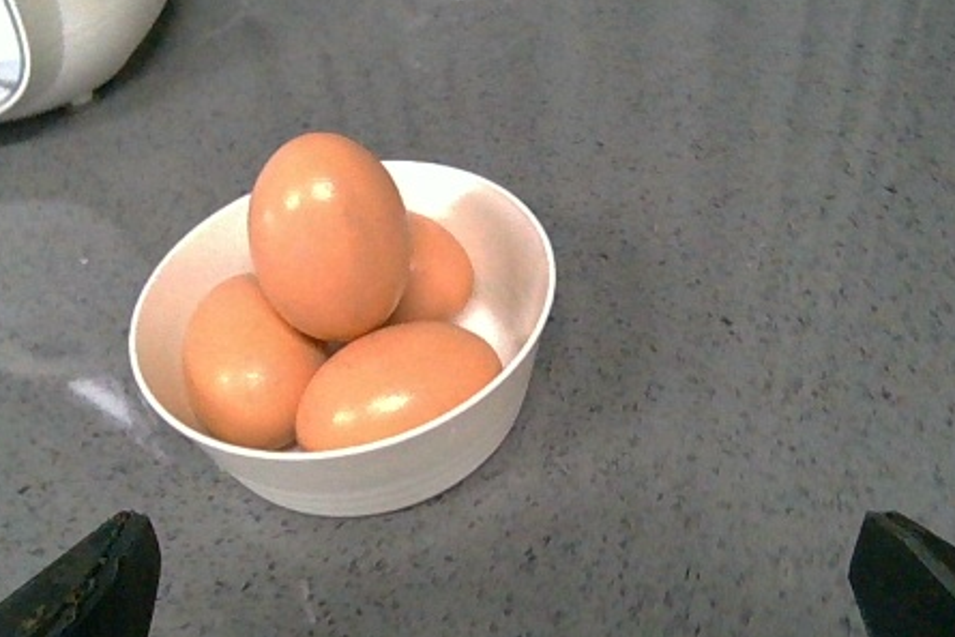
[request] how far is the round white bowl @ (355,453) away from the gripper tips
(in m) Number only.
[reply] 0.096
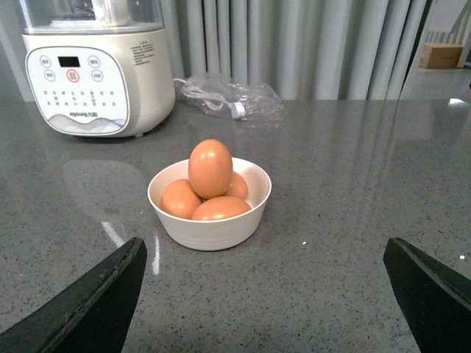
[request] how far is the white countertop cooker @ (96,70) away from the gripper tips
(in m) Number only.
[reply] 0.418
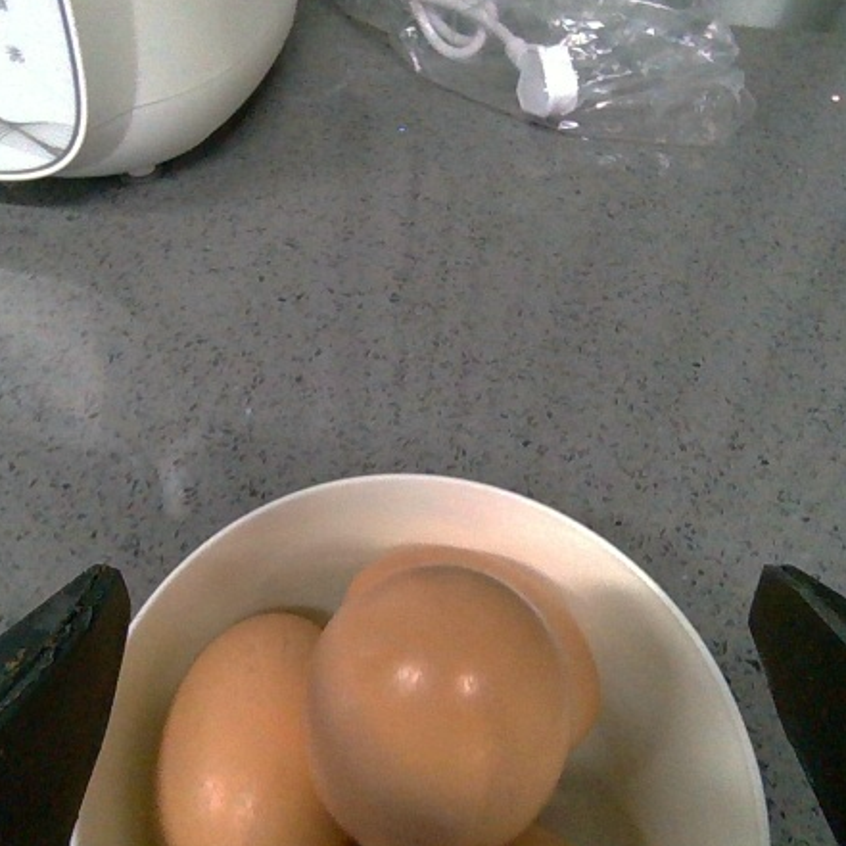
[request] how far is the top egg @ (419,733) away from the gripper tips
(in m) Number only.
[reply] 0.020
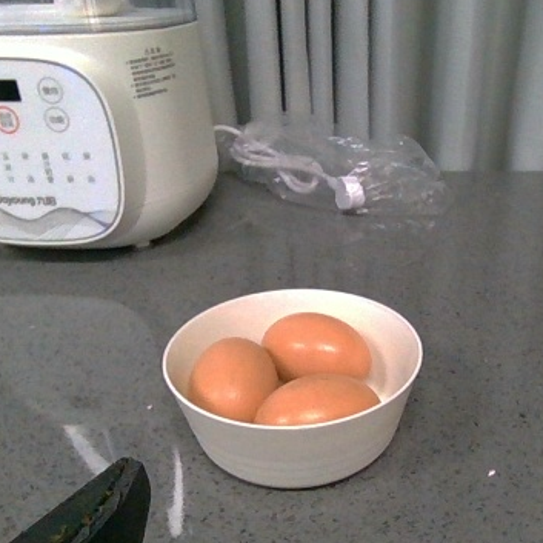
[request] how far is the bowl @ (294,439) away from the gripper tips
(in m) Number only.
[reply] 0.141
